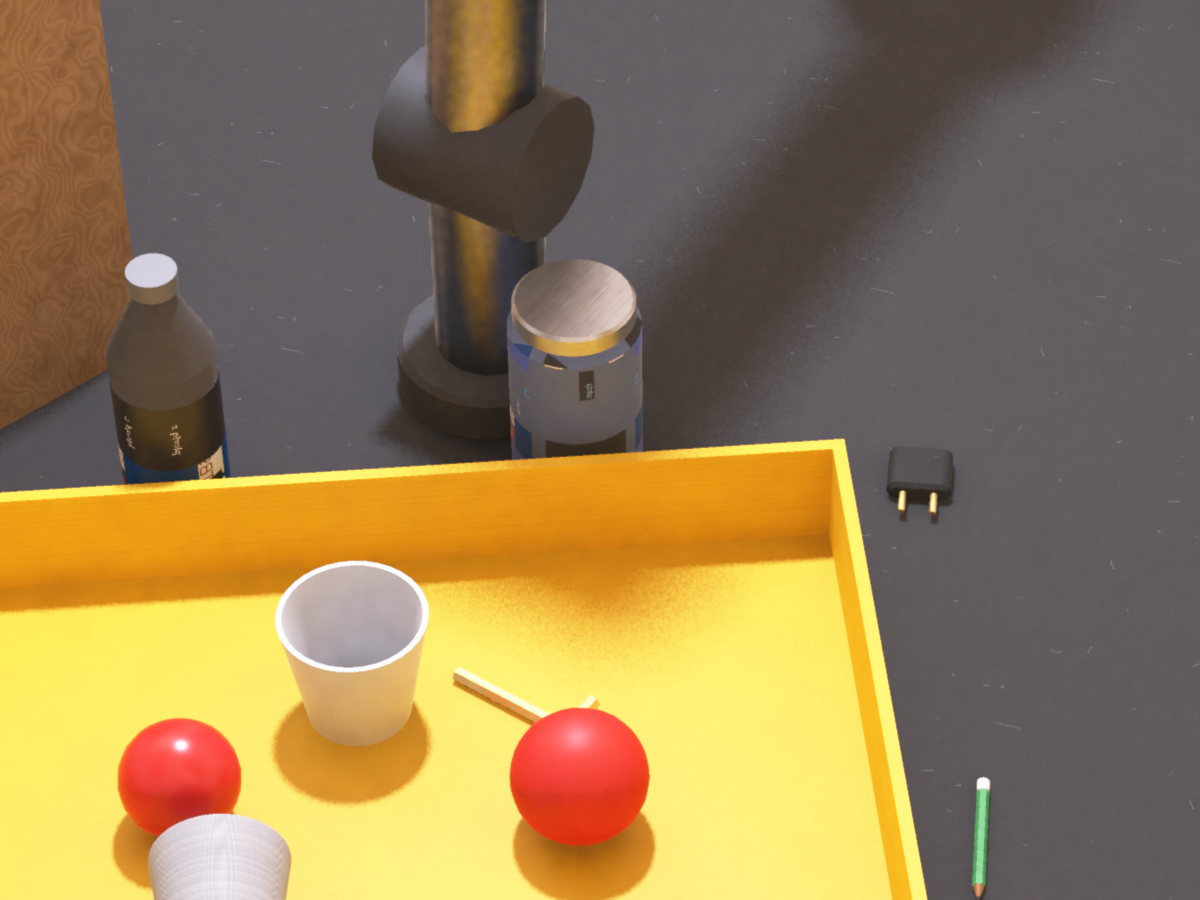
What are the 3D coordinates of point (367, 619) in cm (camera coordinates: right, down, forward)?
(-13.5, 9.9, 221.7)

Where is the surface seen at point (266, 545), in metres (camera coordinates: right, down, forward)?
(-0.200, 0.057, 2.287)

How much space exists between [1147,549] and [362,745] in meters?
0.494

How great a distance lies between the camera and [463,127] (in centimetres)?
224.5

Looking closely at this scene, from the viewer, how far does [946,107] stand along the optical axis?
2.618 metres

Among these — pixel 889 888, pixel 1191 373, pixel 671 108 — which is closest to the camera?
pixel 889 888

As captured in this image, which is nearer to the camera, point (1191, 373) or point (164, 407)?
point (164, 407)

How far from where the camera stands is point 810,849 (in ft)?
7.014

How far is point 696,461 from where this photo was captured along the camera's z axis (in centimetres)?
226.6

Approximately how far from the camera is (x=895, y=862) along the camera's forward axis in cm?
208.4

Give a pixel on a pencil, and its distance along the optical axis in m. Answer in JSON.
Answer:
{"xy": [980, 836], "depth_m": 2.138}

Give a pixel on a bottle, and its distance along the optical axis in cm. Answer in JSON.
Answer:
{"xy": [165, 382], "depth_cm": 221.9}

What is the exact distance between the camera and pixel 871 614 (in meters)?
2.169

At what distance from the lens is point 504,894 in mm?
2117

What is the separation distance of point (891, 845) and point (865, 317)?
475mm

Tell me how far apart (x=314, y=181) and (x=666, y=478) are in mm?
425

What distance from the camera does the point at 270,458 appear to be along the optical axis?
2376 mm

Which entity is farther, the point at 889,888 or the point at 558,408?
the point at 558,408

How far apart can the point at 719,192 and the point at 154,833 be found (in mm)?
666
